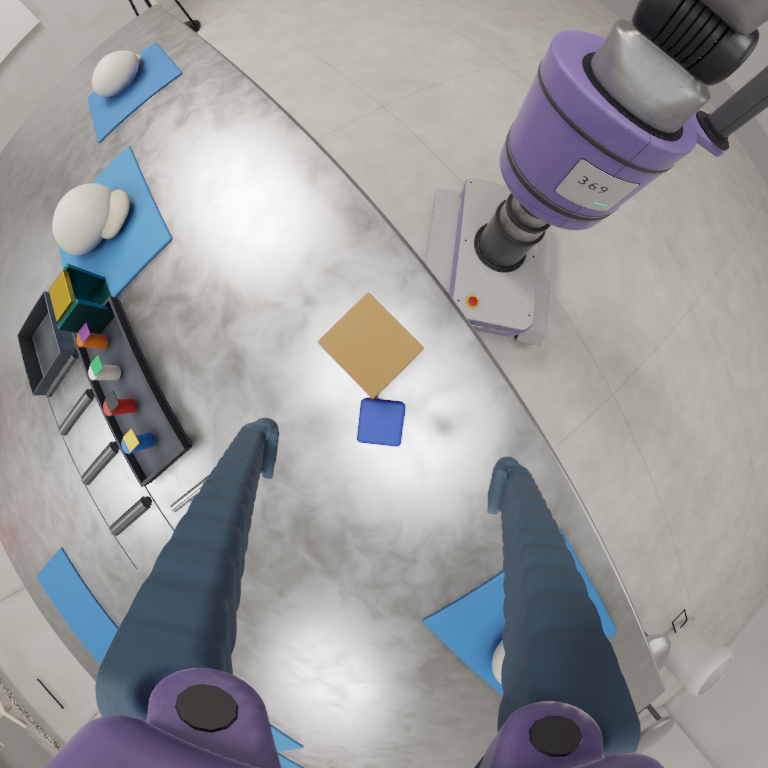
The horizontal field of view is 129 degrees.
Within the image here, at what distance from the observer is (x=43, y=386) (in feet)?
1.504

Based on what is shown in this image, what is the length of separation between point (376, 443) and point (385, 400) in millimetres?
57

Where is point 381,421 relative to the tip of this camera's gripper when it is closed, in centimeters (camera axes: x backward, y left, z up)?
(-14.3, 0.4, 2.3)

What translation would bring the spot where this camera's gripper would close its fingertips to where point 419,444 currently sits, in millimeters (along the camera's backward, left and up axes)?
(-187, -50, -15)

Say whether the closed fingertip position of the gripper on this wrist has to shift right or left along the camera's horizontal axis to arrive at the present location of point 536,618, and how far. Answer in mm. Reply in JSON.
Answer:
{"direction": "right", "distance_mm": 41}

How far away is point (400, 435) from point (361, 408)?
62 millimetres

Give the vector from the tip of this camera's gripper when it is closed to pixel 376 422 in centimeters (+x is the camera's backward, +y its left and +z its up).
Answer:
(-14.3, 1.0, 2.2)

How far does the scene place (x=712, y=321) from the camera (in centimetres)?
129.8

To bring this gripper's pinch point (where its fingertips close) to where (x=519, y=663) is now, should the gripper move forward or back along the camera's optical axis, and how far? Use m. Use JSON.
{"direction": "back", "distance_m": 0.230}

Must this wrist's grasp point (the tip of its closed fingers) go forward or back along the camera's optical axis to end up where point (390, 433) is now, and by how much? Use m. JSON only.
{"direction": "forward", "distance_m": 0.143}

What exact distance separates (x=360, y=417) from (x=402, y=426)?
0.056 m

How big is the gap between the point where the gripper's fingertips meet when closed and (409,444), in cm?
19.2

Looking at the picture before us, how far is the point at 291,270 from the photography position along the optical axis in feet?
1.591

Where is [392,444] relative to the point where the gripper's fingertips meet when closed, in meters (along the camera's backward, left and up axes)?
(-0.143, -0.010, -0.007)

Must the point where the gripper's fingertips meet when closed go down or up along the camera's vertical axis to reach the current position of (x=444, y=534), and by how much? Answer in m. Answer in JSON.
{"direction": "down", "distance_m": 0.159}

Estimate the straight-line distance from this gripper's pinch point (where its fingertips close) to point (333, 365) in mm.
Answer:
226

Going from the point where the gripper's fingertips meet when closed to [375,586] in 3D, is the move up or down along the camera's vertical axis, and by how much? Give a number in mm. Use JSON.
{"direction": "down", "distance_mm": 255}

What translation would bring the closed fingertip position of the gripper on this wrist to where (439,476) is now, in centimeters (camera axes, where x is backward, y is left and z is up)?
(-18.7, -8.1, -6.3)

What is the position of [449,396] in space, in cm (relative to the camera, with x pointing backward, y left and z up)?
(-48.1, -9.4, -1.8)

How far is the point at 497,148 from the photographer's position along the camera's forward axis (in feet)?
4.337
